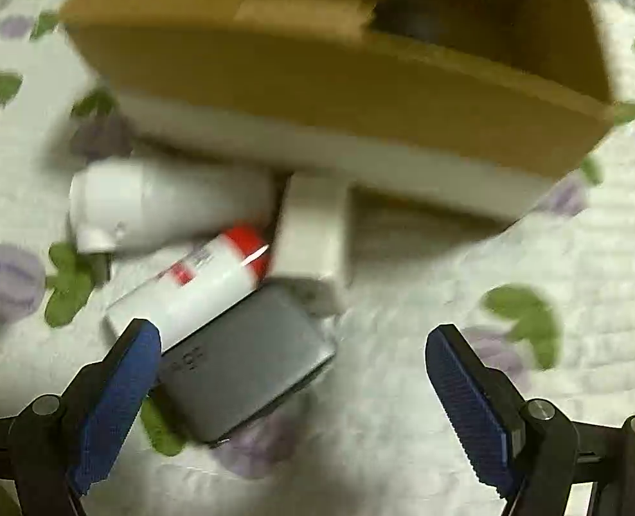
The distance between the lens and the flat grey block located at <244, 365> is 14.7 cm.
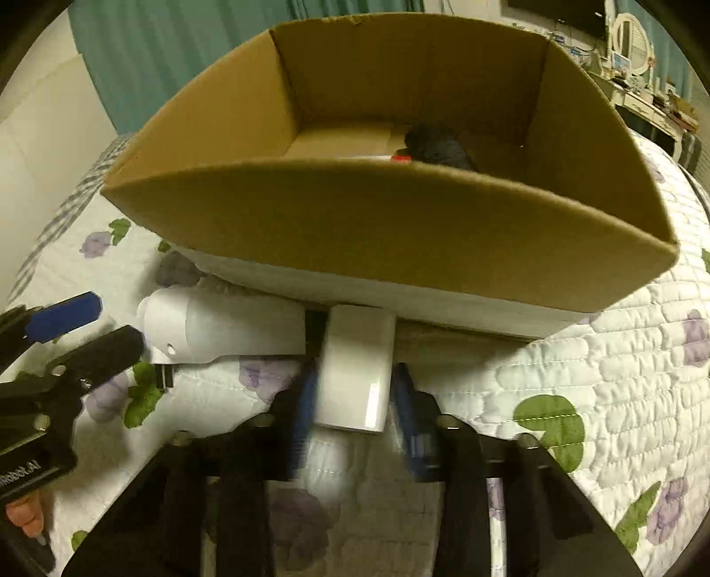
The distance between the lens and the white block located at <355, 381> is 9.9 cm.
